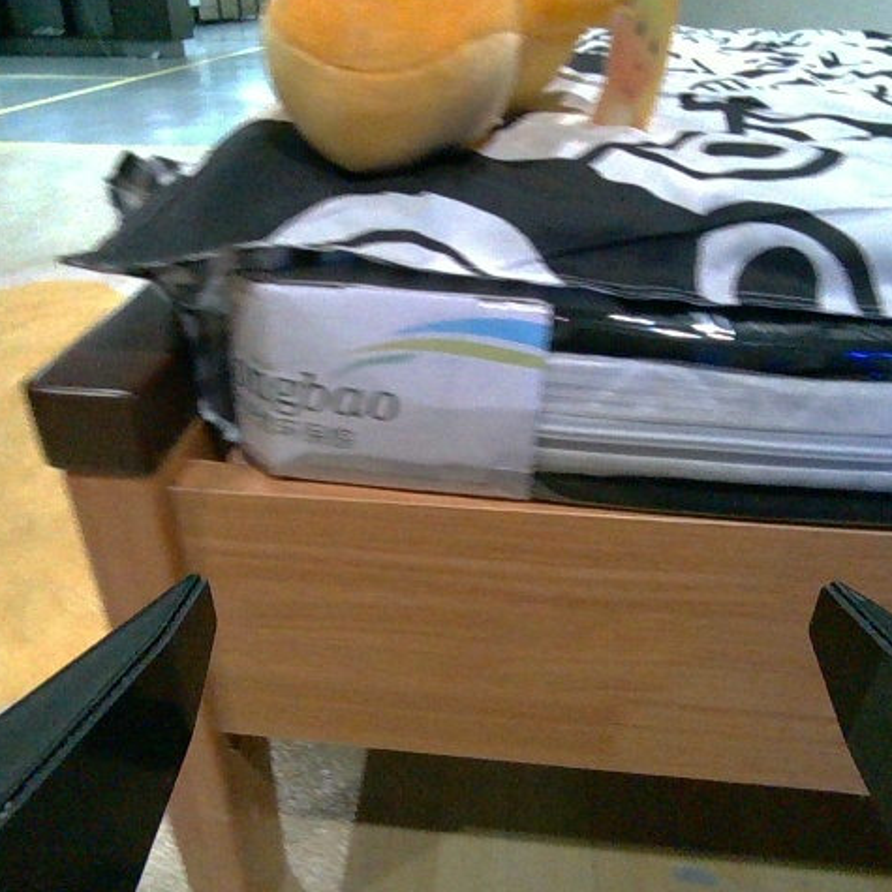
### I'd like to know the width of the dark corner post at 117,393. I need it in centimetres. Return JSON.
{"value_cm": 6.2}

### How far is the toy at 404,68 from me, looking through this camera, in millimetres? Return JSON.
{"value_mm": 259}

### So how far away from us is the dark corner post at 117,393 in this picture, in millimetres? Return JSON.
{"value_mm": 251}

